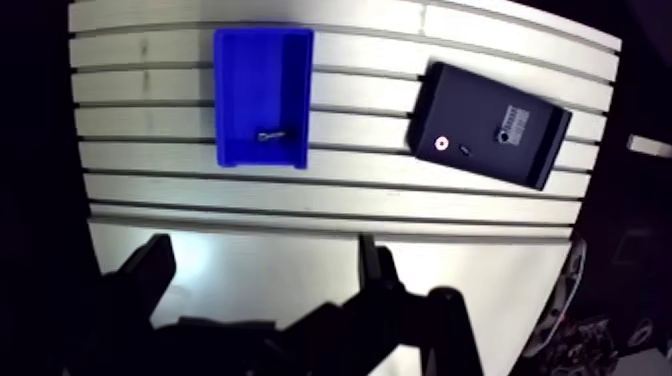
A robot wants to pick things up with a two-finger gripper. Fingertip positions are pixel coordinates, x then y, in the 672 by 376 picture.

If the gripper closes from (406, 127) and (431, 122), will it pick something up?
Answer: Yes

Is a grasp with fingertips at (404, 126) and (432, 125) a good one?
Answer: Yes

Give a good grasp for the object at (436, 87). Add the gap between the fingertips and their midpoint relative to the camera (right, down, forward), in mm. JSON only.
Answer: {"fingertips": [[407, 88], [440, 127]], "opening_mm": 69, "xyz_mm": [116, -113, 463]}

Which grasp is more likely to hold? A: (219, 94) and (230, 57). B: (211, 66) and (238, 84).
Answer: B

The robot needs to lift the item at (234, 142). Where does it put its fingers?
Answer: [[212, 100], [237, 100]]

